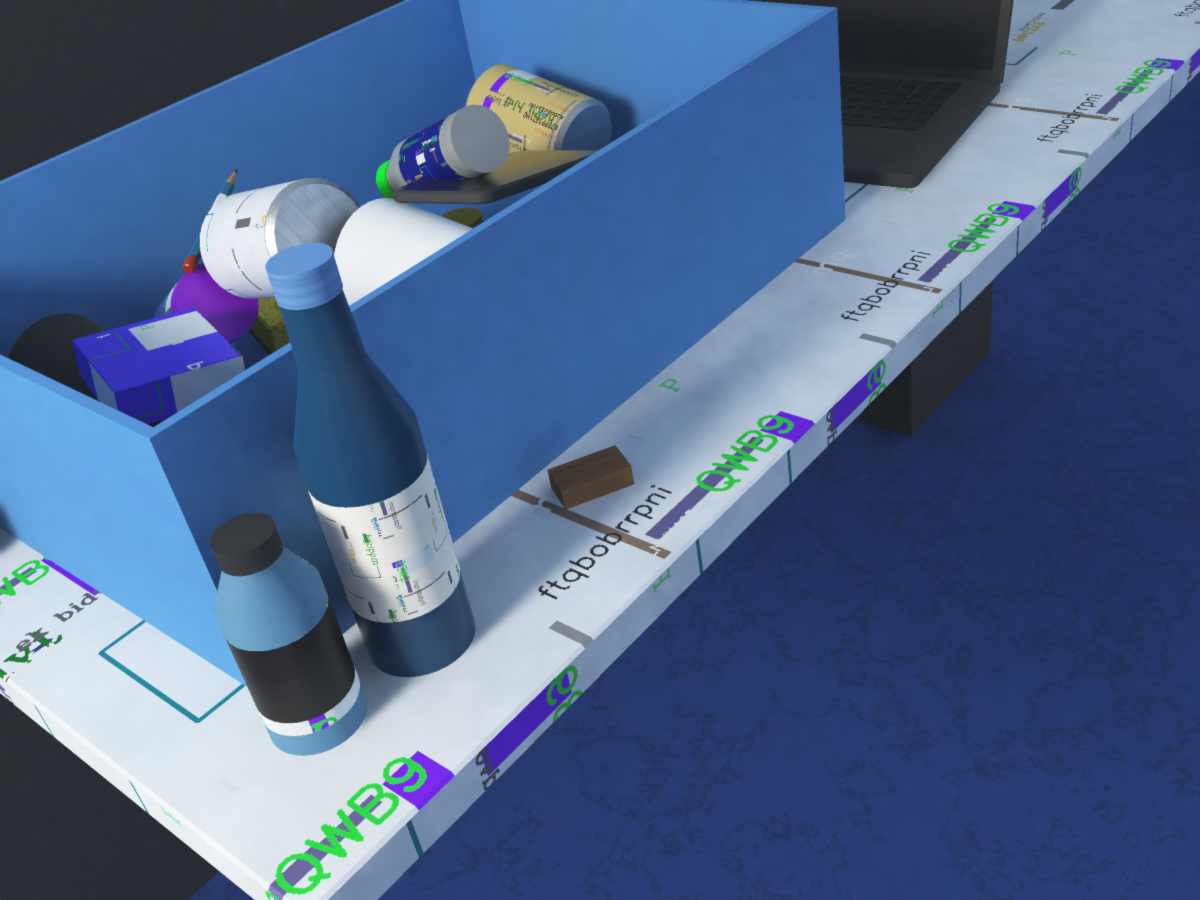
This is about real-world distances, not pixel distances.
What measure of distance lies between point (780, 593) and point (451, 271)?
135.0cm

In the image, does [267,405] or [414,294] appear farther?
[414,294]

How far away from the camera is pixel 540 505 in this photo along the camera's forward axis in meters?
0.754

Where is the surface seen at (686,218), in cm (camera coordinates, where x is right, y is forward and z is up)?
(5.8, 82.8, 15.5)

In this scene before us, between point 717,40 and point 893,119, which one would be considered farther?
point 893,119

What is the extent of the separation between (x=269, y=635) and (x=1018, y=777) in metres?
1.279

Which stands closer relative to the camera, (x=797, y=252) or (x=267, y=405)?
(x=267, y=405)

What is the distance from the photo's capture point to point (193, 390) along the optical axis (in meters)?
0.770

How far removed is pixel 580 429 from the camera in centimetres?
80.2

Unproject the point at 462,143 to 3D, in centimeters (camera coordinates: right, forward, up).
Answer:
(-8.8, 79.1, 19.6)

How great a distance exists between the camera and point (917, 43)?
1.185 metres

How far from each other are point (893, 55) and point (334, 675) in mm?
879

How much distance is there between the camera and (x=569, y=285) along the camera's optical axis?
75.4 centimetres

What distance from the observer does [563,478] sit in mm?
748

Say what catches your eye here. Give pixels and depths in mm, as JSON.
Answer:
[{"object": "box", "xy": [156, 364], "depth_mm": 767}, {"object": "phone", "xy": [495, 182], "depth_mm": 791}]

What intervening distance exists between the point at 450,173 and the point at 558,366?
0.504 ft

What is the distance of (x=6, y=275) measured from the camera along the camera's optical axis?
884 mm

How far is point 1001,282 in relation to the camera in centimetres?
258.9
